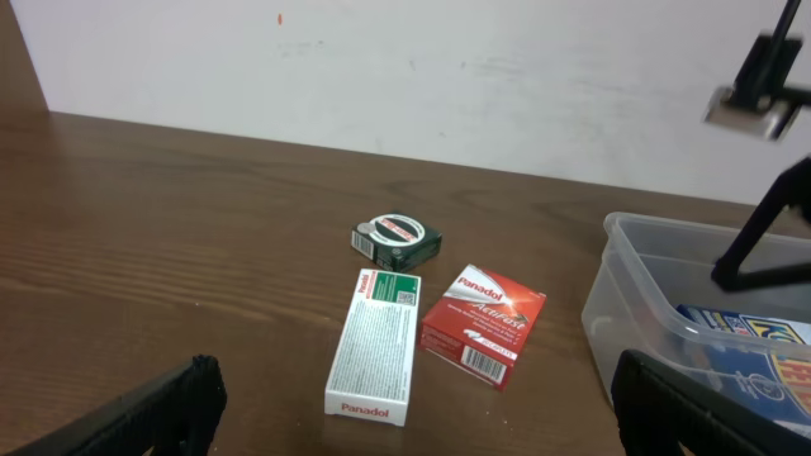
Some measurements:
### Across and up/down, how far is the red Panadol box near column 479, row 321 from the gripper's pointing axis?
Right: 52 mm, down: 120 mm.

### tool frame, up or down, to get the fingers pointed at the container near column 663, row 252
Down.

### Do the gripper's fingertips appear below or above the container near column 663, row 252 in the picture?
Below.

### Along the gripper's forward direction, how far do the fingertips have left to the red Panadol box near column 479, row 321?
170 mm.

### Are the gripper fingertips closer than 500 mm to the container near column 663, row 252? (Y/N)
Y.

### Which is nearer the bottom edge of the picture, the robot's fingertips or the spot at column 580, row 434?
The spot at column 580, row 434.

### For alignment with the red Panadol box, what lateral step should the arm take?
Right: 52 mm.

